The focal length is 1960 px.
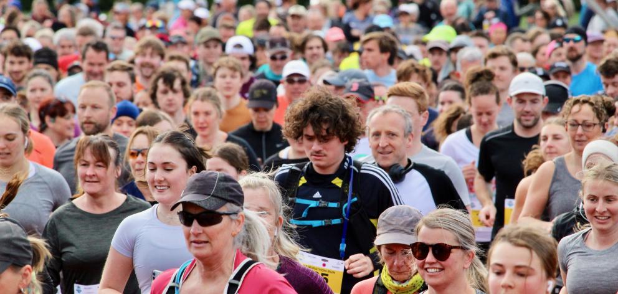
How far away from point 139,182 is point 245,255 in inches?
163

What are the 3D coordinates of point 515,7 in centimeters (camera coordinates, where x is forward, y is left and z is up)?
(4112, -433, 292)

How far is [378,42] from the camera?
71.1 feet

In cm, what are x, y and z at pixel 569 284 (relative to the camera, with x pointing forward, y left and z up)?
(1019, -135, -71)

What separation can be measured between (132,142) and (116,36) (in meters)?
18.2

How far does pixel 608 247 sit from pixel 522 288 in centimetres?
250

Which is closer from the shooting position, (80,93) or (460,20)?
(80,93)

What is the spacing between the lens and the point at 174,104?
64.7ft

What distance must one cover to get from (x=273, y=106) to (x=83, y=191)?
618cm

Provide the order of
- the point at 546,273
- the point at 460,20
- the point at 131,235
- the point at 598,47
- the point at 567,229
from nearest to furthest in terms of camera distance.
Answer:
the point at 546,273, the point at 131,235, the point at 567,229, the point at 598,47, the point at 460,20

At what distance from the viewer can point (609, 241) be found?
1009 centimetres

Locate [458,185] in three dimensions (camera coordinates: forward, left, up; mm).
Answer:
(13453, -1026, -262)

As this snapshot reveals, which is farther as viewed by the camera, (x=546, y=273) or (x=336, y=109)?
(x=336, y=109)

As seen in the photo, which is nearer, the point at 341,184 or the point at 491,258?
the point at 491,258

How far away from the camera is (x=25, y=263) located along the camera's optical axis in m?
7.90

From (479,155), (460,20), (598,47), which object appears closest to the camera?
(479,155)

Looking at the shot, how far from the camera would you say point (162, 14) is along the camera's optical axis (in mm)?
40219

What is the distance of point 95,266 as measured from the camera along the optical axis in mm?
11484

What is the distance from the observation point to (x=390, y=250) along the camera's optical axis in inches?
376

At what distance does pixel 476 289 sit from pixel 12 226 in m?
2.17

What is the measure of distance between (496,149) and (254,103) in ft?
10.7

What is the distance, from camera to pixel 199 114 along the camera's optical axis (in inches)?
671

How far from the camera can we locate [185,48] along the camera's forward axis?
31891 mm
